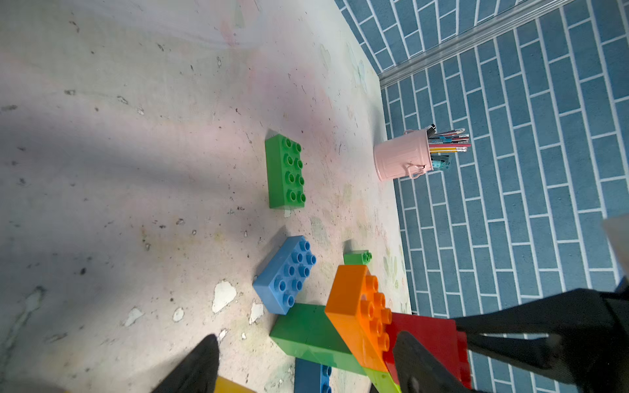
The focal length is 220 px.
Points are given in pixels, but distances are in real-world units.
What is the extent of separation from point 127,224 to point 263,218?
0.10m

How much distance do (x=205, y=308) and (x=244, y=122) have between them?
0.14 metres

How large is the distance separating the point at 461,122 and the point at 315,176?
23.77 inches

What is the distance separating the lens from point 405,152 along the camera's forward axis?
491 mm

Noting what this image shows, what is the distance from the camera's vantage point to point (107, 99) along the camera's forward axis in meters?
0.12

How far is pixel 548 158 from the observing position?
0.55 meters

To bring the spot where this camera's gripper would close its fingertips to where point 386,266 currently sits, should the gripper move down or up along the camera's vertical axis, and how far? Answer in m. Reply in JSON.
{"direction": "down", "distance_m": 0.069}

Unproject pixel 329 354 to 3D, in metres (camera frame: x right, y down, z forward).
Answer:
(0.017, 0.100, 0.165)

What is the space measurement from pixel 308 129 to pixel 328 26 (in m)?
0.24

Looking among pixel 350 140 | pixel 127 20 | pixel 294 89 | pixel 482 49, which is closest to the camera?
pixel 127 20

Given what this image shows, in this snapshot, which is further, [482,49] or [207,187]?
[482,49]

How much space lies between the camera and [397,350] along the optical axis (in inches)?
3.52

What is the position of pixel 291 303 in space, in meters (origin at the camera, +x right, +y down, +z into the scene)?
(-0.013, 0.072, 0.185)

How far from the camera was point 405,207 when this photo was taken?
0.73 meters

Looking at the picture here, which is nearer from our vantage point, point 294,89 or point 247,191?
point 247,191

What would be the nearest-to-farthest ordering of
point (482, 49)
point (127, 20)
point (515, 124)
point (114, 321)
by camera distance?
point (114, 321), point (127, 20), point (515, 124), point (482, 49)

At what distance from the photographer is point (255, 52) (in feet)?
0.73

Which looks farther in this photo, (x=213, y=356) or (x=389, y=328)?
(x=389, y=328)

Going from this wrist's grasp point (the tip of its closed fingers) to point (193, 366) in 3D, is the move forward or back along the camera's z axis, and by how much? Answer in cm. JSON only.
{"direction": "back", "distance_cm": 2.2}

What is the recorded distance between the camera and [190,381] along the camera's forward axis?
6.9cm

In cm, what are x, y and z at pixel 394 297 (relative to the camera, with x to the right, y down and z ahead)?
(21.1, 19.5, 52.8)

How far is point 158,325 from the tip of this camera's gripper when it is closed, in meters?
0.09

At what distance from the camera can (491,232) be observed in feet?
1.98

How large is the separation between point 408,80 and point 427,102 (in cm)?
9.5

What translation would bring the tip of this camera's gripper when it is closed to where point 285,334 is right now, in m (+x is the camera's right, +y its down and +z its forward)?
(-0.018, 0.045, 0.087)

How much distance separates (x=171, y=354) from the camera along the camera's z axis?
0.13m

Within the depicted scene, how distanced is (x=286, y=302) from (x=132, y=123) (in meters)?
0.15
